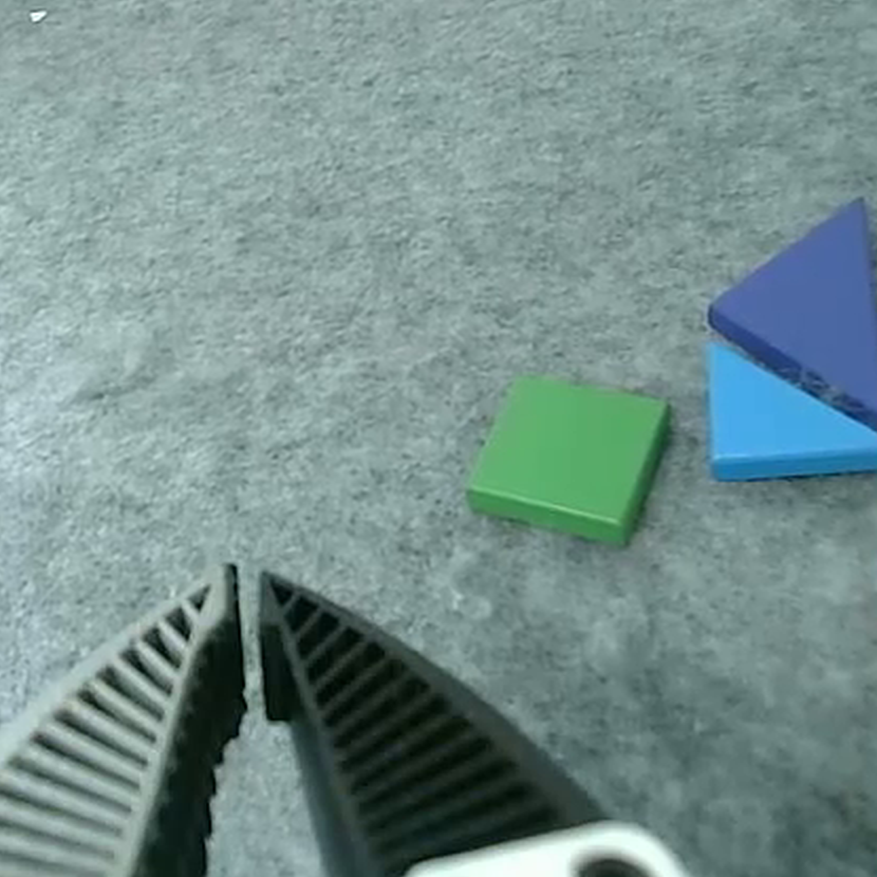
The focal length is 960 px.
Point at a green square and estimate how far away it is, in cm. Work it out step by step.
Position in the image: (571, 455)
Endpoints: (489, 436), (653, 476)
Size in pixels = √((653 − 489)² + (476 − 436)²) = 169 px
Actual size ≈ 3.5 cm
Depth = focal length × actual size / size in pixels = 960 × 3.5 / 169 = 19.9 cm
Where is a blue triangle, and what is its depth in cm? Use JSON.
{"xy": [789, 423], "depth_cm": 20.1}
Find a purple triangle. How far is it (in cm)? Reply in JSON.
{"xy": [818, 307], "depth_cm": 21.5}
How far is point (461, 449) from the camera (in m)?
0.224
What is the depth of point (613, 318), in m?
0.231
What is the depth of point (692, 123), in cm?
27.0
